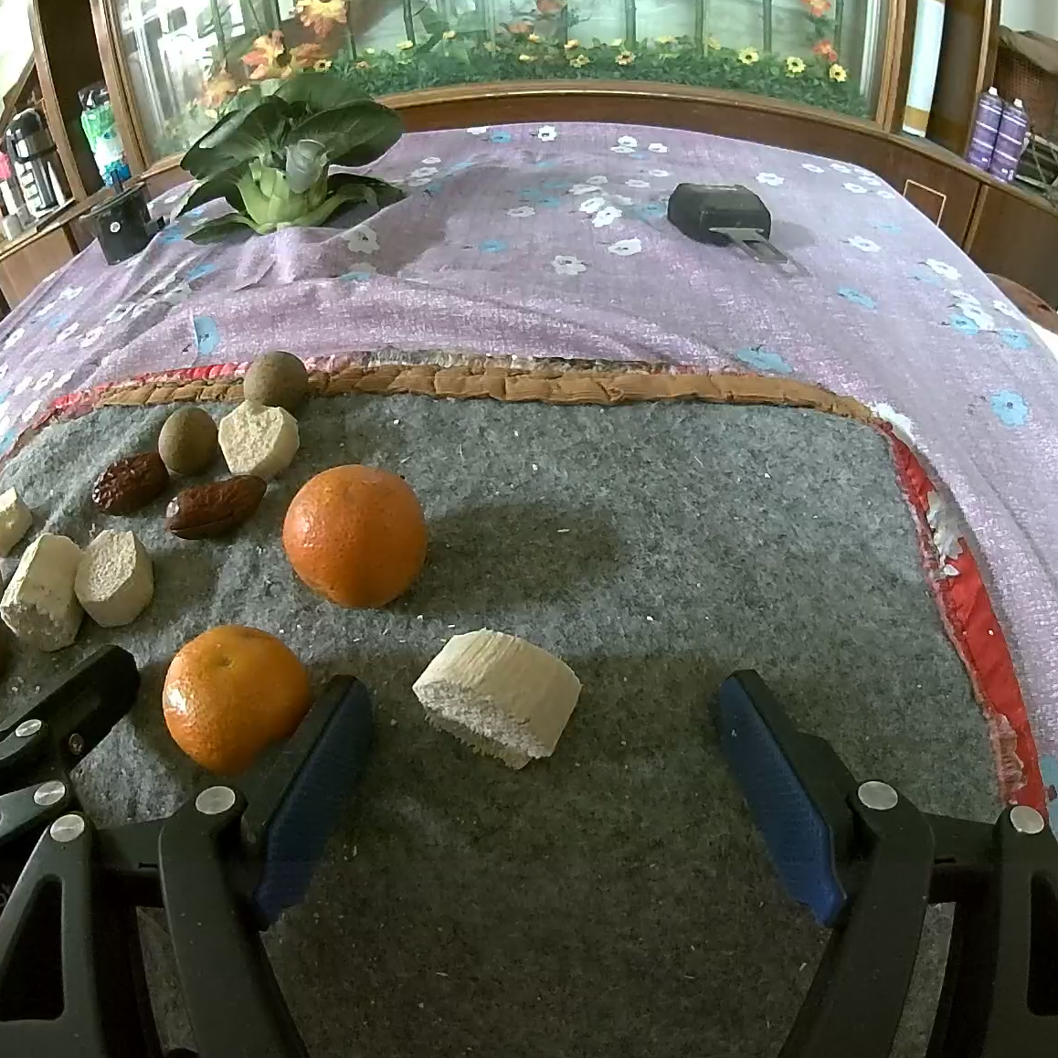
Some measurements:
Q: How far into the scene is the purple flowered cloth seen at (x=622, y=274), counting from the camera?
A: 24.6 cm
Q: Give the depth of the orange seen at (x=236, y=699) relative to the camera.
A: 9.6 cm
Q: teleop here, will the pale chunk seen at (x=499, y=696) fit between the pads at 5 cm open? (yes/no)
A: Yes
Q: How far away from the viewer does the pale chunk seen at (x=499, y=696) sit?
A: 9.6 cm
